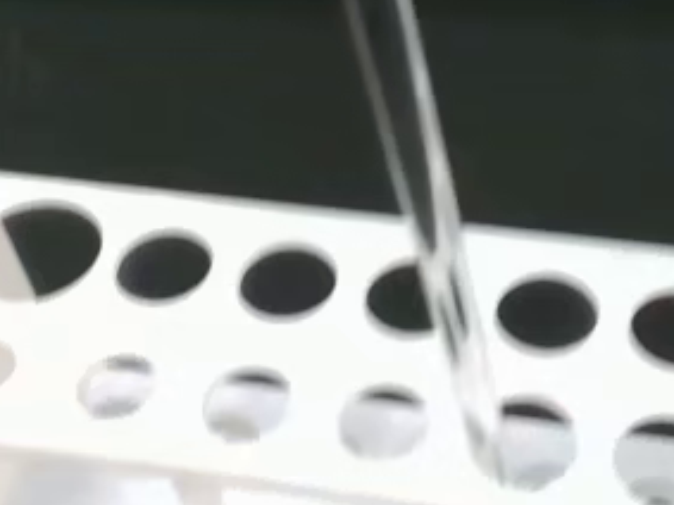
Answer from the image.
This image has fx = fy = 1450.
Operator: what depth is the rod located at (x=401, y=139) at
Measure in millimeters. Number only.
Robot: 205
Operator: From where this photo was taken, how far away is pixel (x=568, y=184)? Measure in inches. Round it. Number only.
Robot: 17
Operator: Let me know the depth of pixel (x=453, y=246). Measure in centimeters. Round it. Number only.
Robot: 23
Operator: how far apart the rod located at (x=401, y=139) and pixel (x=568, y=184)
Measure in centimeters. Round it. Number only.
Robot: 25
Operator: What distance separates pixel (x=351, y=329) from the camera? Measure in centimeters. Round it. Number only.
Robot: 31
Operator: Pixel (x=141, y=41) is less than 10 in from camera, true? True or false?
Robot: false
